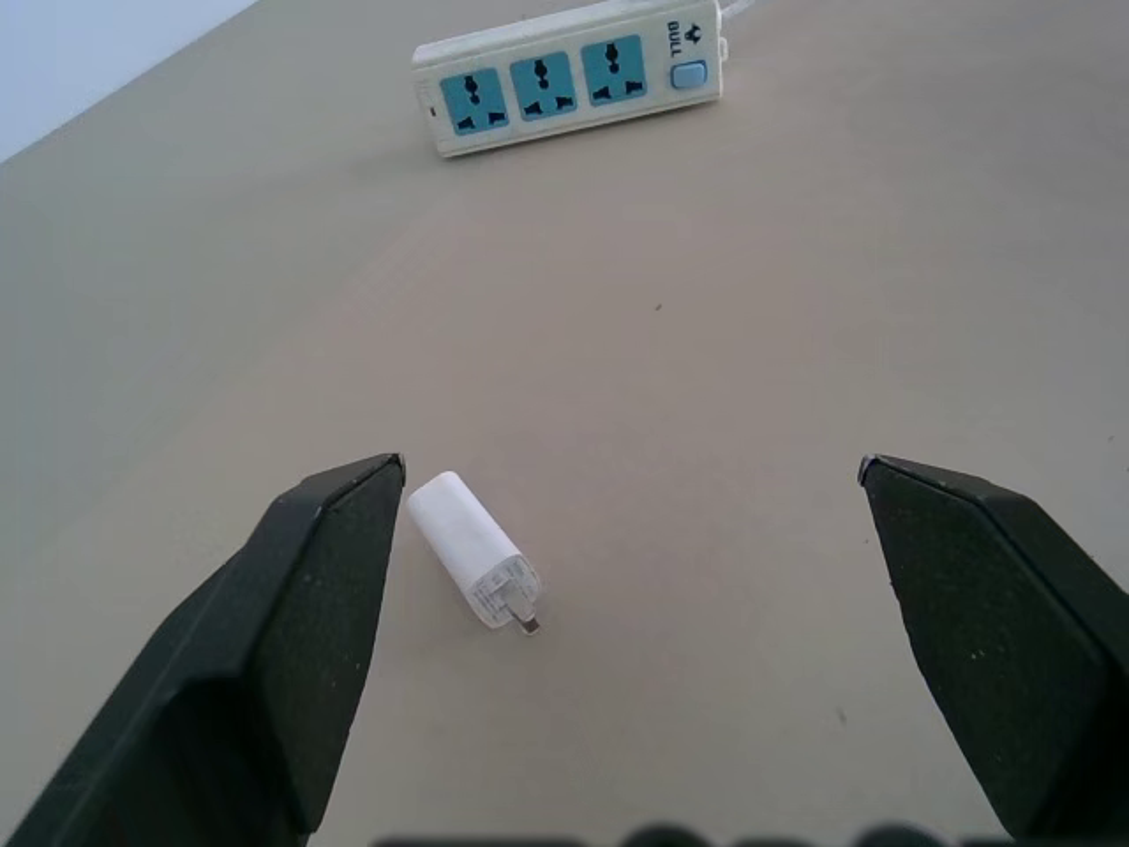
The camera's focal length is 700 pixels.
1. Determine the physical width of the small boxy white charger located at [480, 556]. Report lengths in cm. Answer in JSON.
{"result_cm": 2.1}
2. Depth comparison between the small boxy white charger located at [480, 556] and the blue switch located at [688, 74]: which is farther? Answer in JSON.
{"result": "blue switch"}
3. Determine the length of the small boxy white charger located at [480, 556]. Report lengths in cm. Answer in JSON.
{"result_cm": 6.1}
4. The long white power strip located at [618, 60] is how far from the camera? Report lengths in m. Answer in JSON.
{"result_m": 0.372}
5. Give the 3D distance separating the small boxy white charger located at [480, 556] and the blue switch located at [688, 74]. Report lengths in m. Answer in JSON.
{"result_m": 0.296}
